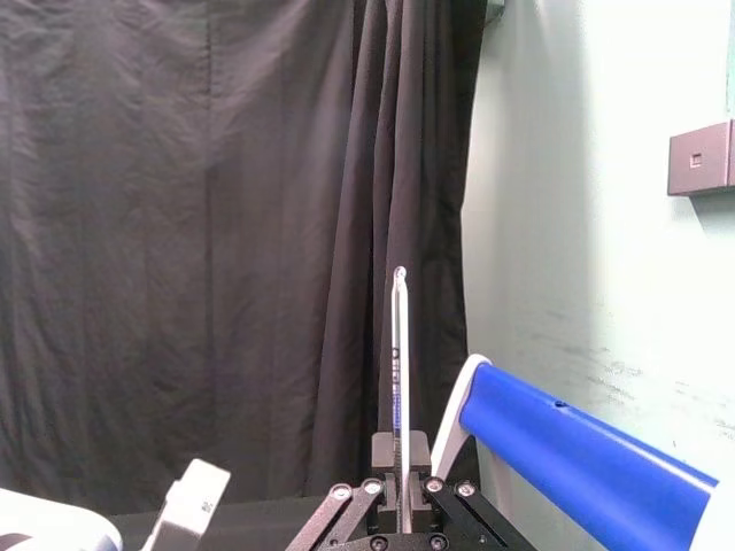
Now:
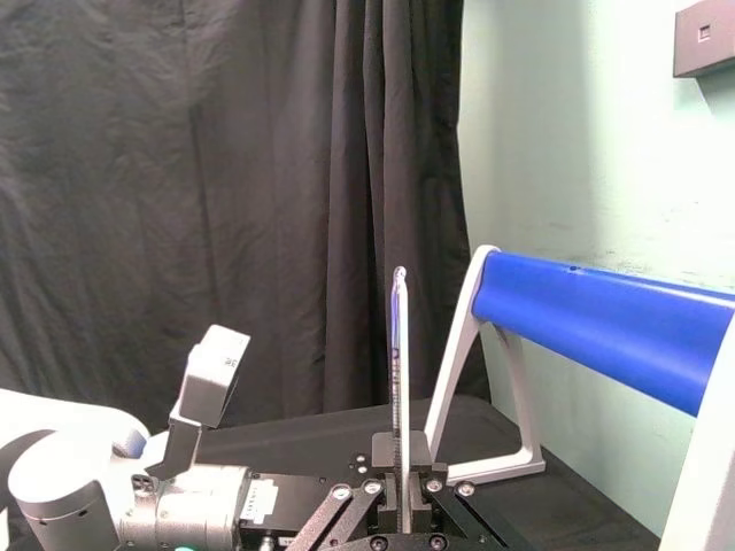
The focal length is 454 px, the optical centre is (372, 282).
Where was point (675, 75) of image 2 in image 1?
[669, 193]
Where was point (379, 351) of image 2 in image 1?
[369, 422]
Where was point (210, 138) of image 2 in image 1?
[223, 199]
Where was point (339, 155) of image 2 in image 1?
[345, 228]
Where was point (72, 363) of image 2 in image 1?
[59, 408]
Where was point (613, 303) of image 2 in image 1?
[595, 455]
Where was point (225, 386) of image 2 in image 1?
[199, 534]
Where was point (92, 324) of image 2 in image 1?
[84, 370]
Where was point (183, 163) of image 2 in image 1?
[194, 220]
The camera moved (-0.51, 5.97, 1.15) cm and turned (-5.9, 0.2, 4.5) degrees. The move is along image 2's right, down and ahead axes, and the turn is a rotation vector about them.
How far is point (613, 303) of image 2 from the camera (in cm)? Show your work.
In image 1: (595, 455)
Lens distortion: small
Corrected for the turn = (595, 455) rotated by (5.9, -0.2, -4.5) degrees = (597, 386)
Disparity in y = 386 - 303 = 83 px
Pixels from centre = 386 - 282 = 104 px
Depth = (focal length × move down - pixels from centre × move ahead) / disparity = (454 × 5.97 - 104 × 1.15) / 83 = (2710.38 - 119.6) / 83 = 2590.78 / 83 = 31.2 cm
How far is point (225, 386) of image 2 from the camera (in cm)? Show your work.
In image 1: (199, 534)
Lens distortion: small
Corrected for the turn = (199, 534) rotated by (5.9, -0.2, -4.5) degrees = (224, 488)
Disparity in y = 488 - 386 = 102 px
Pixels from centre = 488 - 282 = 206 px
Depth = (focal length × move down - pixels from centre × move ahead) / disparity = (454 × 5.97 - 206 × 1.15) / 102 = (2710.38 - 236.9) / 102 = 2473.48 / 102 = 24.2 cm
